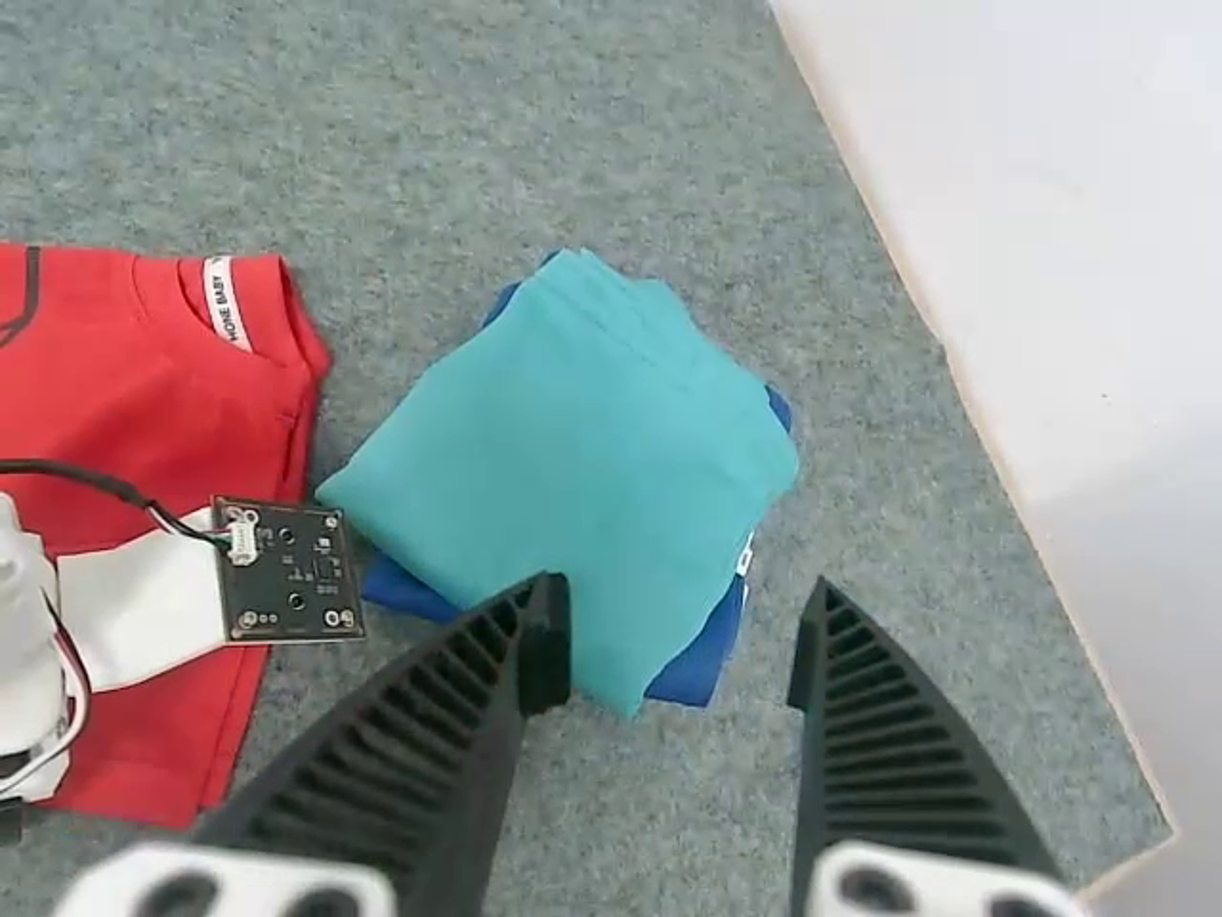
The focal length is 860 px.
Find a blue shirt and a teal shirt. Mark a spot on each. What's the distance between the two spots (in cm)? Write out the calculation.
Blue shirt: at (694, 658), depth ≈ 33.3 cm
Teal shirt: at (573, 459), depth ≈ 33.2 cm
Gap across the image ≈ 9.0 cm
Depth gap = 33.3 - 33.2 = 0.1 cm
Total distance = √(gap across the image² + depth gap²) = √(9.0² + 0.1²) = 9.0 cm
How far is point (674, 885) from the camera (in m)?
0.34
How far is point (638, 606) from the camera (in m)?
0.31
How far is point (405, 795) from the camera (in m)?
0.09
